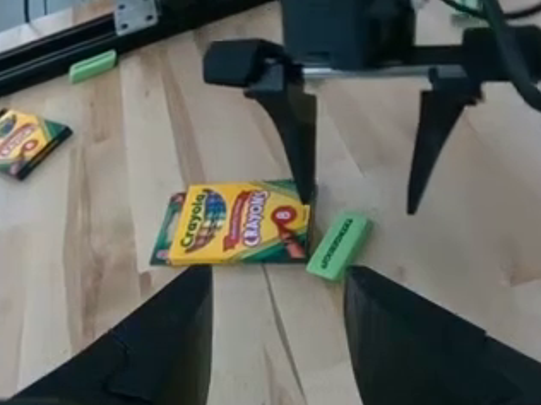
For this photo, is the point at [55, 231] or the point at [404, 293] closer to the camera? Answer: point at [404, 293]
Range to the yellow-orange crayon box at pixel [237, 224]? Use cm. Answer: 38.9
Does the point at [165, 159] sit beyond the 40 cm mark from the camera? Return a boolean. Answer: true
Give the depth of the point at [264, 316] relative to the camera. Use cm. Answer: 34.6
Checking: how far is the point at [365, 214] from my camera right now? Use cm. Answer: 38.4
